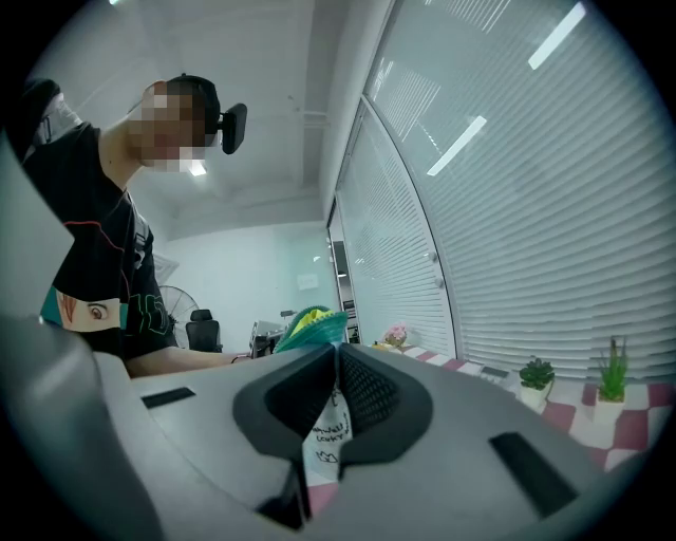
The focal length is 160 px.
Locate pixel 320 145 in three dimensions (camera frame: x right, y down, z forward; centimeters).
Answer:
(-28.4, -187.8, 210.2)

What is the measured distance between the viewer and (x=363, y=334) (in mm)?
1372

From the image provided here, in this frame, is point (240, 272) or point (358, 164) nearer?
point (358, 164)

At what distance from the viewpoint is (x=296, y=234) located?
2436 mm

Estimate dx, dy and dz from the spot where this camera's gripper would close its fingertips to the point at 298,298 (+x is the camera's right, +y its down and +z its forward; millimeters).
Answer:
(-575, 395, 2117)

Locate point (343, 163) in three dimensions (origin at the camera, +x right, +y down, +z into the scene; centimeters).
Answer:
(4.5, -98.5, 135.6)

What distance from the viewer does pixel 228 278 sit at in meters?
2.131

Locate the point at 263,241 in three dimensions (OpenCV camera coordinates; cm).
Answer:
(-117.1, -40.1, 232.7)

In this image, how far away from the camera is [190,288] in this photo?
1.997 m

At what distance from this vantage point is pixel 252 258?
224.7 cm

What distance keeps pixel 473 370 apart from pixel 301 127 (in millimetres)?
2666

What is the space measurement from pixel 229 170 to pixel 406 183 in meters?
2.855

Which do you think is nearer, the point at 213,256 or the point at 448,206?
the point at 448,206

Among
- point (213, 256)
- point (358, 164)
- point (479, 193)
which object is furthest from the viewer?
point (213, 256)

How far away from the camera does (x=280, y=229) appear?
7.910ft

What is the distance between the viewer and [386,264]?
91.3 centimetres

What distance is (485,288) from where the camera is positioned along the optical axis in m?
0.364

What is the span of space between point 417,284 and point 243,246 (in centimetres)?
246.9

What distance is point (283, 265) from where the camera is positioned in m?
2.293

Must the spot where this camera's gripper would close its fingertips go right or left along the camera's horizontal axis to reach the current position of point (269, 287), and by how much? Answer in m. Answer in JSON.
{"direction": "left", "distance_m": 0.992}

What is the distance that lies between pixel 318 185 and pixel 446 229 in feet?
9.052

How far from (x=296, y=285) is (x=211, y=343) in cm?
156.5

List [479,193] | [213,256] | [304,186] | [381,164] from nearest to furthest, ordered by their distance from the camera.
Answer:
[479,193]
[381,164]
[213,256]
[304,186]

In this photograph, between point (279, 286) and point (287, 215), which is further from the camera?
point (287, 215)

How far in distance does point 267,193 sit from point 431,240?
2.866 m

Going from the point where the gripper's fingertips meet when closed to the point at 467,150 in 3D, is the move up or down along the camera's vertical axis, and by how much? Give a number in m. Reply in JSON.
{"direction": "up", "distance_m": 0.398}

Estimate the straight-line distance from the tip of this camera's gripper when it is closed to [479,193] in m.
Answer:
0.533
